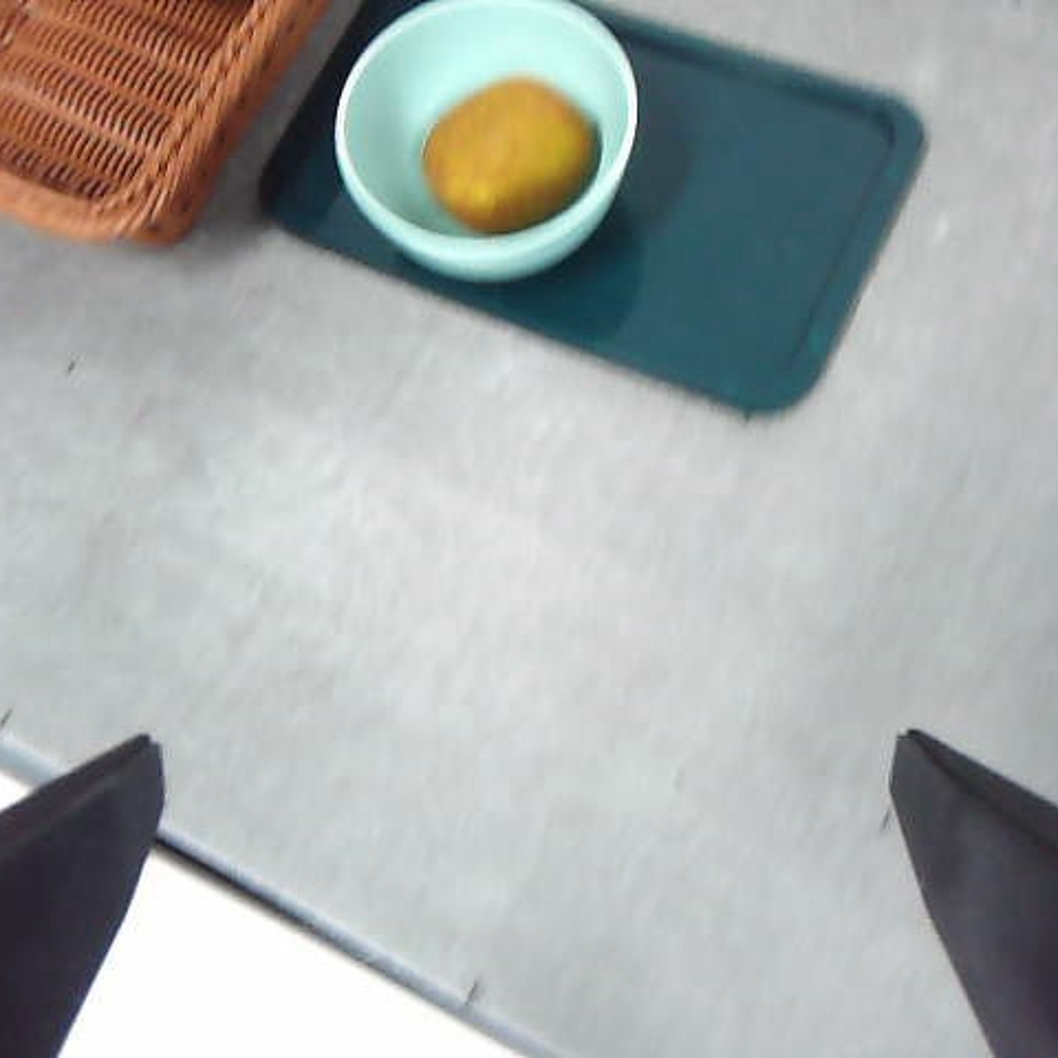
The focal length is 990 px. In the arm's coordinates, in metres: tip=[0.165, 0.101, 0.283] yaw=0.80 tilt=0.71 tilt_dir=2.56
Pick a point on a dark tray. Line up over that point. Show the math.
Dark tray: at (717, 281)
Going straight down, the gripper lands at: (638, 831)
Offset right in the picture ≈ 0.041 m
Offset up in the picture ≈ 0.224 m
Picture right, in the arm's axes = (cos(yaw), sin(yaw)) = (cos(0.80), sin(0.80)) = (0.697, 0.717)
Picture up, in the arm's axes = (-sin(yaw), cos(yaw)) = (-0.717, 0.697)
Move = offset right × picture right + offset up × picture up = 0.041 × (0.697, 0.717) + 0.224 × (-0.717, 0.697) = (-0.132, 0.186) m
Target = tip + move = (0.165, 0.101) + (-0.132, 0.186) = (0.033, 0.287) m
Distance to move = √((-0.132)² + 0.186²) = 0.228 m
Lined up already (within 0.02 m)? 0.228 ≥ 0.02, so no
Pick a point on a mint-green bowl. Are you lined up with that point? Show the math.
Mint-green bowl: at (448, 49)
Going straight down, the gripper lands at: (638, 831)
Offset right in the picture ≈ -0.068 m
Offset up in the picture ≈ 0.316 m
Picture right, in the arm's axes = (cos(yaw), sin(yaw)) = (cos(0.80), sin(0.80)) = (0.697, 0.717)
Picture up, in the arm's axes = (-sin(yaw), cos(yaw)) = (-0.717, 0.697)
Move = offset right × picture right + offset up × picture up = -0.068 × (0.697, 0.717) + 0.316 × (-0.717, 0.697) = (-0.274, 0.171) m
Target = tip + move = (0.165, 0.101) + (-0.274, 0.171) = (-0.109, 0.272) m
Distance to move = √((-0.274)² + 0.171²) = 0.323 m
Lined up (within 0.02 m)? 0.323 ≥ 0.02, so no
